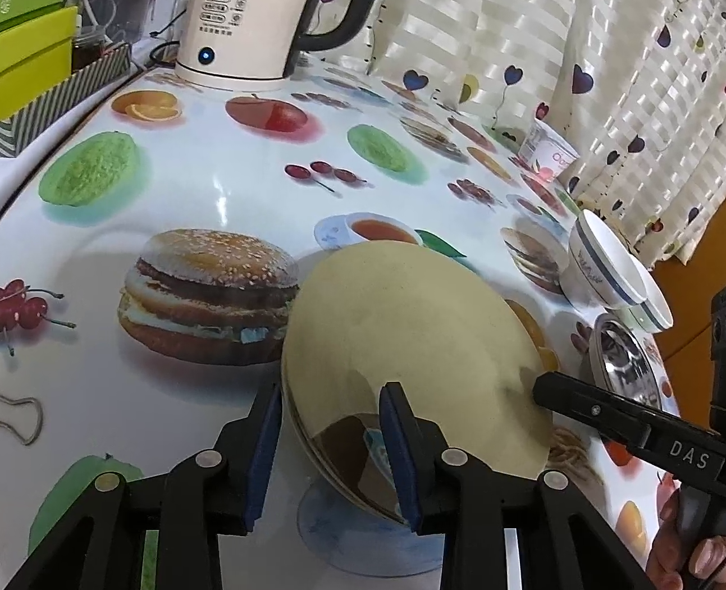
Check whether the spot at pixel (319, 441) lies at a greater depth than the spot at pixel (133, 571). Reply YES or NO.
YES
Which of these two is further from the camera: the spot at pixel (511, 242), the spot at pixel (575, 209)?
spot at pixel (575, 209)
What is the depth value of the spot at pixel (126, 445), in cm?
10.4
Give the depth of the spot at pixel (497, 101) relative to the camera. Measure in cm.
58.3
